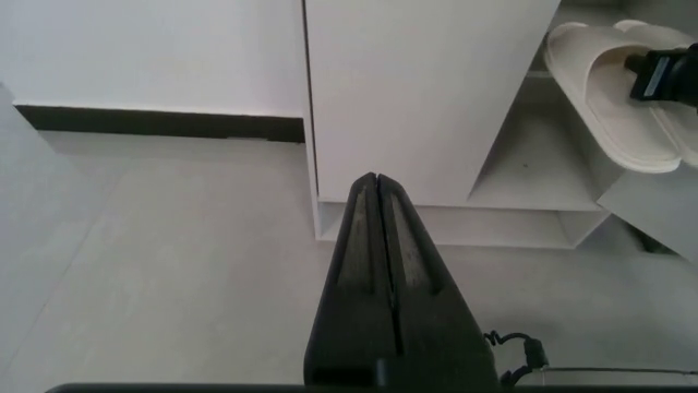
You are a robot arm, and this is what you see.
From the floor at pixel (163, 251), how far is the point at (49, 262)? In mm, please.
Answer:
173mm
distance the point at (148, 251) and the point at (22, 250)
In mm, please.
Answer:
198mm
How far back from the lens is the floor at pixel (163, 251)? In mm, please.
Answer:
584mm
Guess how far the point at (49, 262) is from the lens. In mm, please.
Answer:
562mm
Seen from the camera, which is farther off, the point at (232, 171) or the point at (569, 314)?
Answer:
The point at (232, 171)
